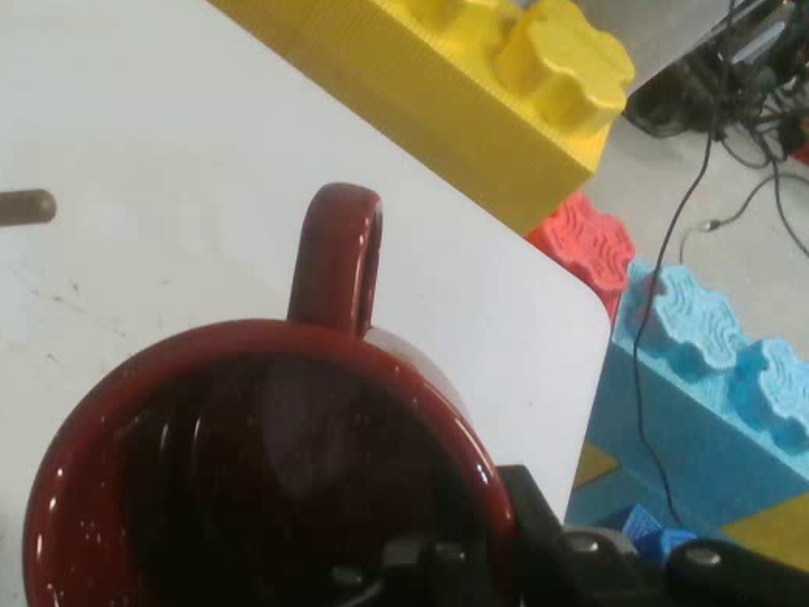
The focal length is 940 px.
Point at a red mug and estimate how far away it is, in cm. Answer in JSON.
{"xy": [252, 457], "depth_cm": 22.4}
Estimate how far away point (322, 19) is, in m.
0.846
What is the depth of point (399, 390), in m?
0.162
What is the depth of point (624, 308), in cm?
102.1
